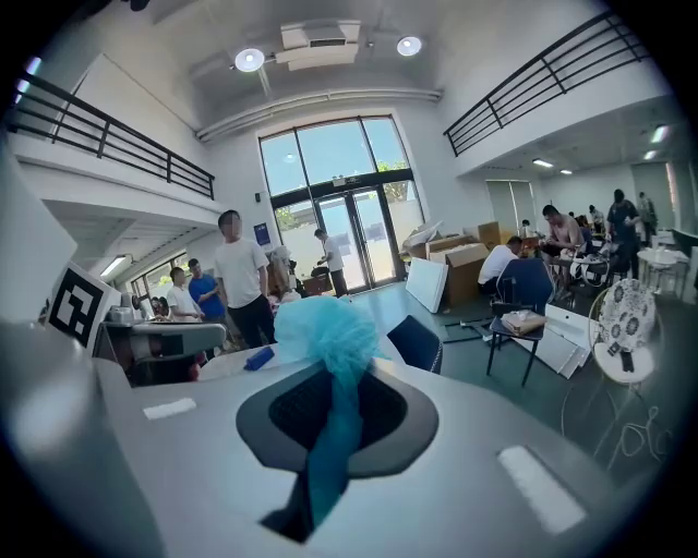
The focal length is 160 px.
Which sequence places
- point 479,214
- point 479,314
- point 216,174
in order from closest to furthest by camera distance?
point 479,314
point 216,174
point 479,214

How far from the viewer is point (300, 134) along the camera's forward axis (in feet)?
10.443

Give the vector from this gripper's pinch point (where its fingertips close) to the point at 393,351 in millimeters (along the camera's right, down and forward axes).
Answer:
(197, 267, 536)

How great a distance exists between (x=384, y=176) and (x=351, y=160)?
843 mm

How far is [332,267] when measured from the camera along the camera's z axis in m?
3.237

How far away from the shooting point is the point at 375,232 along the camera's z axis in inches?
147.46

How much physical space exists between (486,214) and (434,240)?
248.8cm

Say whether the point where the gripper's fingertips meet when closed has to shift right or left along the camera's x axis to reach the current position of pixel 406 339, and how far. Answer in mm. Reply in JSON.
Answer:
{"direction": "right", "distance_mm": 279}

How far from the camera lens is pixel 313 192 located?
3.410 meters

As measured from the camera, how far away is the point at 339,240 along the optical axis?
370.0cm

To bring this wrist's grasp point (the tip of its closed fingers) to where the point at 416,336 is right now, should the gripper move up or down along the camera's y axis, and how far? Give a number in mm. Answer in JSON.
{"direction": "down", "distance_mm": 209}

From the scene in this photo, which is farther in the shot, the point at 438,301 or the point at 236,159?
the point at 236,159

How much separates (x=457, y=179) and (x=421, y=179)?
1.083 meters

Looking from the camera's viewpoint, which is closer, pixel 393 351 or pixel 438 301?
pixel 393 351

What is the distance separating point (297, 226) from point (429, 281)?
2.895 meters

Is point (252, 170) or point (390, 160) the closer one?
point (252, 170)

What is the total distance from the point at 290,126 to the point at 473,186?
489.1 cm

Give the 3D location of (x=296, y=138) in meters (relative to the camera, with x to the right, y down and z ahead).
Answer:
(-1.216, -3.220, 3.174)

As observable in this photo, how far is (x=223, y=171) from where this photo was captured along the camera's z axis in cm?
289.4

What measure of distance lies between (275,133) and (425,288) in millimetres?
4740

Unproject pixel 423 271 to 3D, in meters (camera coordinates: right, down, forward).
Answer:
(1.252, -0.050, 2.584)

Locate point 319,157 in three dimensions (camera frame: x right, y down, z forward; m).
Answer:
(-0.658, -2.711, 3.325)

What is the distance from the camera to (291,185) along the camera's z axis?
3.357 metres

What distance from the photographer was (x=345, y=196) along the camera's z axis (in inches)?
138.96

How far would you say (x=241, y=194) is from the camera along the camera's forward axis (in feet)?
9.990

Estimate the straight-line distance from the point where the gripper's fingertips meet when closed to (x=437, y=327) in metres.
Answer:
2.093

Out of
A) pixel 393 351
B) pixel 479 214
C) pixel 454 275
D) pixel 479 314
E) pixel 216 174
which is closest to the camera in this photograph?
pixel 393 351
